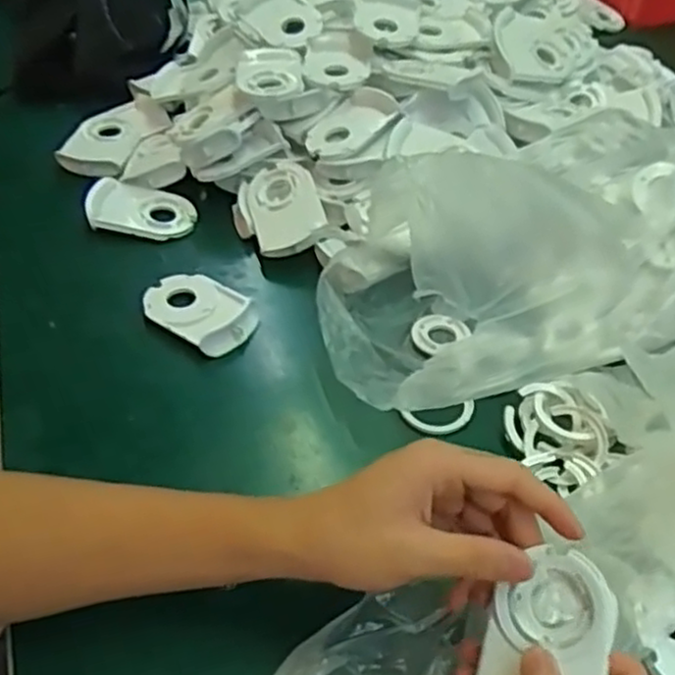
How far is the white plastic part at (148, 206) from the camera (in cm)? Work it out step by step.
Edges: (84, 200), (197, 222)
Real size ≈ 9.5 cm
Apparent size = √((197 − 84)² + (222 − 200)²) = 115 px
Focal length ≈ 740 px
Distance = focal length × real size / apparent size = 740 × 9.5 / 115 = 61.1 cm
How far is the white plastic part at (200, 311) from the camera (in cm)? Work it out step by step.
Edges: (150, 287), (243, 344)
Real size ≈ 8.0 cm
Apparent size = √((243 − 150)² + (344 − 287)²) = 109 px
Distance = focal length × real size / apparent size = 740 × 8.0 / 109 = 54.3 cm
